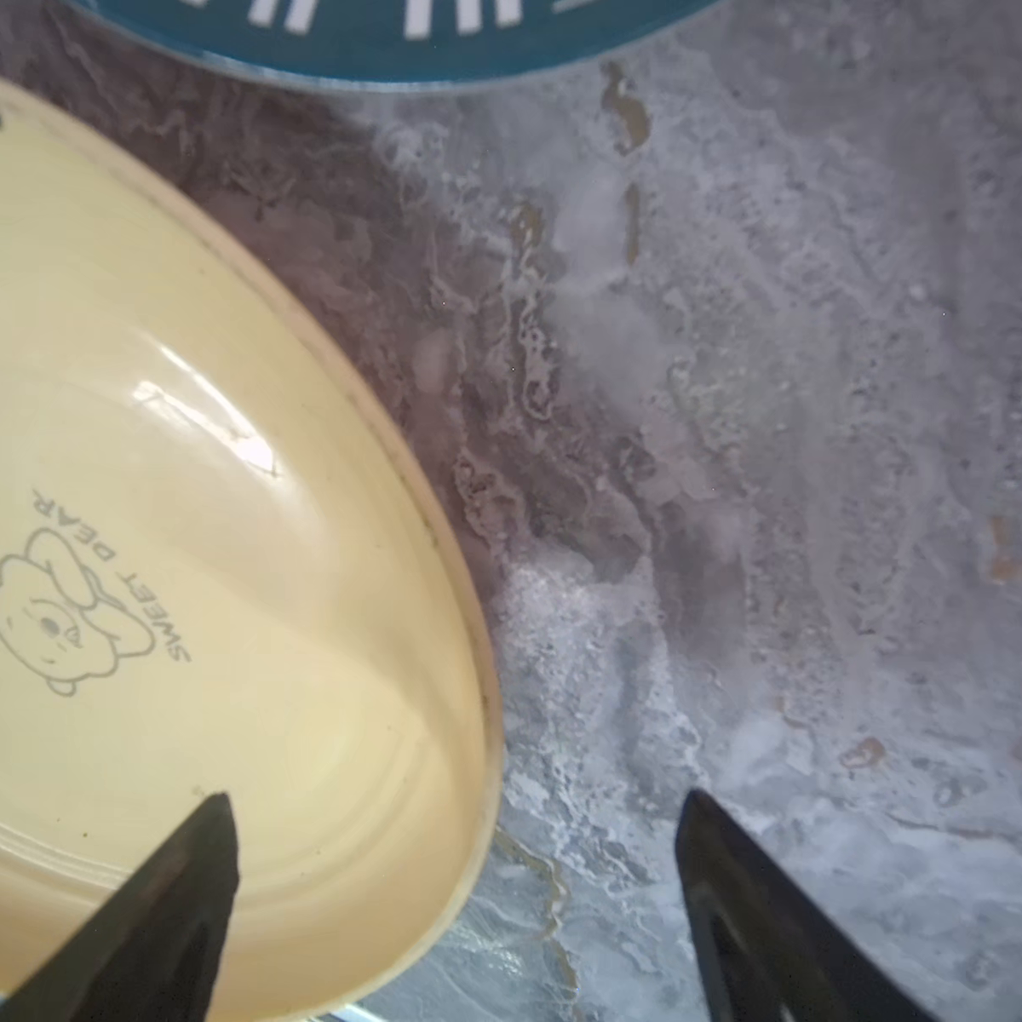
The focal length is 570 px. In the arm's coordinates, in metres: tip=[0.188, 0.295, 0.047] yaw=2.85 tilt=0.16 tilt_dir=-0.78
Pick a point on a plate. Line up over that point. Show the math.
Plate: at (47, 569)
Going straight down, the gripper lands at: (458, 745)
Error right in the image ≈ -0.093 m
Error up in the image ≈ 0.020 m
Image right, in the arm's axes = (cos(yaw), sin(yaw)) = (cos(2.85), sin(2.85)) = (-0.958, 0.287)
Image up, in the arm's axes = (-sin(yaw), cos(yaw)) = (-0.287, -0.958)
Move = error right * image right + error up * image up = -0.093 * (-0.958, 0.287) + 0.020 * (-0.287, -0.958) = (0.083, -0.046) m
Target = tip + move = (0.188, 0.295) + (0.083, -0.046) = (0.271, 0.249) m
Distance to move = sqrt(0.083^2 + (-0.046)^2) = 0.095 m
Lined up before the move (within 0.02 m)? 0.095 >= 0.02, so no
